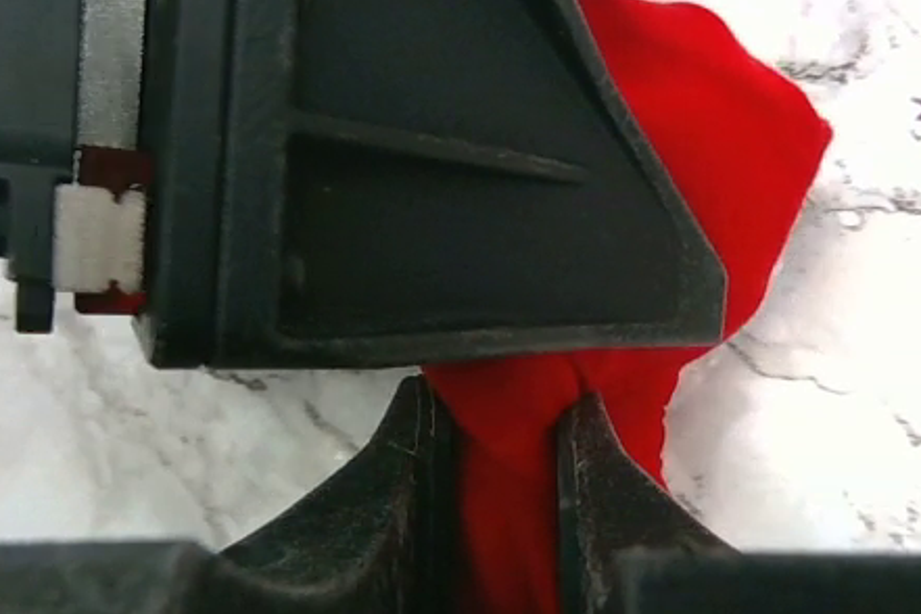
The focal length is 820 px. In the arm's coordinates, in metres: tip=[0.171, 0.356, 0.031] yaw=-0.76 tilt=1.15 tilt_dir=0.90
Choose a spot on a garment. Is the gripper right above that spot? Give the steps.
Garment: pixel (736, 134)
Where the gripper would land: (513, 405)
Offset right in the image ≈ 0.043 m
Offset up in the image ≈ 0.042 m
Image right, in the arm's axes = (cos(yaw), sin(yaw)) = (cos(-0.76), sin(-0.76)) = (0.725, -0.689)
Image up, in the arm's axes = (-sin(yaw), cos(yaw)) = (0.689, 0.725)
Move = offset right × image right + offset up × image up = 0.043 × (0.725, -0.689) + 0.042 × (0.689, 0.725) = (0.060, 0.001) m
Goal = tip + move = (0.171, 0.356) + (0.060, 0.001) = (0.231, 0.357) m
Distance to move = √(0.060² + 0.001²) = 0.060 m
Lined up (within 0.02 m)? 0.060 ≥ 0.02, so no
